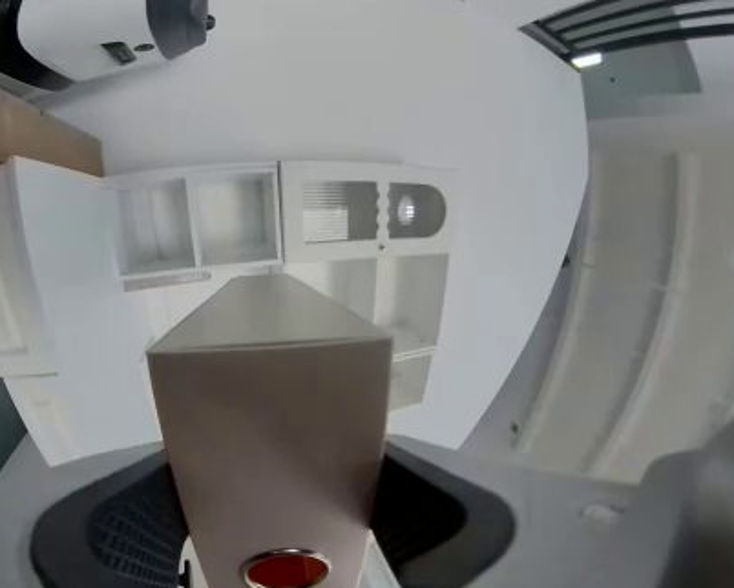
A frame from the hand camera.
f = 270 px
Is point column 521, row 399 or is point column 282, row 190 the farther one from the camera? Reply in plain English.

Comparing point column 282, row 190 and point column 521, row 399, the more distant object is point column 521, row 399.

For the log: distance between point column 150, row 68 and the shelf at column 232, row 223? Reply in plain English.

The actual distance between point column 150, row 68 and the shelf at column 232, row 223 is close to 27 in.

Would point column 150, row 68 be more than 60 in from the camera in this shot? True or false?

False.

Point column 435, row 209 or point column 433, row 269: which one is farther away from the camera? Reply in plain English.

Of point column 435, row 209 and point column 433, row 269, the one sitting further away is point column 433, row 269.

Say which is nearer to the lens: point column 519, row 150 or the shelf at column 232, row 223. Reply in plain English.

Depth-wise, of point column 519, row 150 and the shelf at column 232, row 223, the nearer is the shelf at column 232, row 223.

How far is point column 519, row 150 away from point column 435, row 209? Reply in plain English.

The straight-line distance between point column 519, row 150 and point column 435, row 209 is 38 in.

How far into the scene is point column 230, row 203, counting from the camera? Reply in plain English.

The range from the camera to point column 230, row 203 is 36 in.

